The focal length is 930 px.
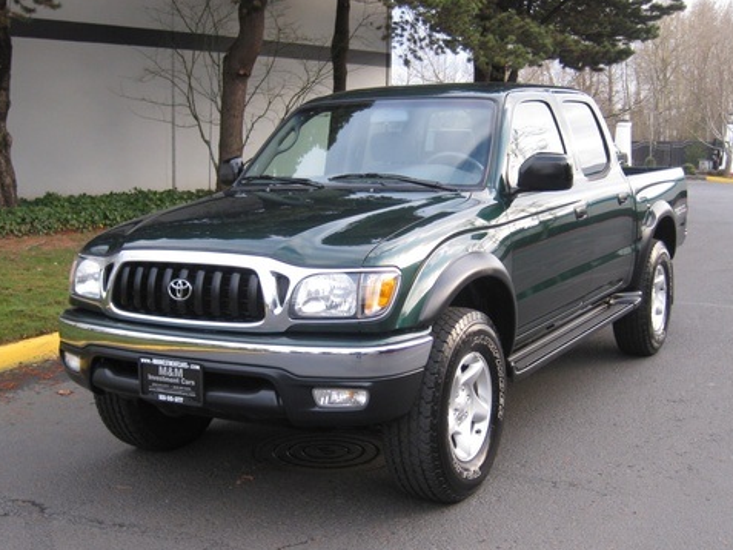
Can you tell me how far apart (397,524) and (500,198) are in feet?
5.77

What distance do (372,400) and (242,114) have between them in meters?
12.3

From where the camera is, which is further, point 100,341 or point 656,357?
point 656,357

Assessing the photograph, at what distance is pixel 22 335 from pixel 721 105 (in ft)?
138

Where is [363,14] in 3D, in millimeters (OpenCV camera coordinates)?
(-69, -5623, 20406)

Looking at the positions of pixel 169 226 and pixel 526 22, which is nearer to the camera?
pixel 169 226

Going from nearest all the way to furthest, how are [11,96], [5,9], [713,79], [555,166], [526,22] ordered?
[555,166]
[5,9]
[11,96]
[526,22]
[713,79]

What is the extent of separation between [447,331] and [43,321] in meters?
4.54

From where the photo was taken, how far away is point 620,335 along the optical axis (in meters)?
6.91

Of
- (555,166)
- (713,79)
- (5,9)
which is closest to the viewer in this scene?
(555,166)

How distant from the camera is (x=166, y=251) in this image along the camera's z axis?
13.4ft

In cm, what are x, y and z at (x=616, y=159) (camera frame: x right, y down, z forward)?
(178, -82, 668)

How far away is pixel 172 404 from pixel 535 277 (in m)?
2.14

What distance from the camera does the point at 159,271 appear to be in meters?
4.10

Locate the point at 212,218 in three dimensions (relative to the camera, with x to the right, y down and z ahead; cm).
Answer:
(-73, -27, 444)

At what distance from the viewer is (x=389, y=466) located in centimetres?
407

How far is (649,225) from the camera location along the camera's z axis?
688 centimetres

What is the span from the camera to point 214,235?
410 centimetres

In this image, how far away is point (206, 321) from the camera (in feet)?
12.8

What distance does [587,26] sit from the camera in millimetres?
21193

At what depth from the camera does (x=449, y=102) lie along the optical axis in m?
5.30

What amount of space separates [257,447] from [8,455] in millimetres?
1342

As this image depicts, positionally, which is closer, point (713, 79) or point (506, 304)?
point (506, 304)
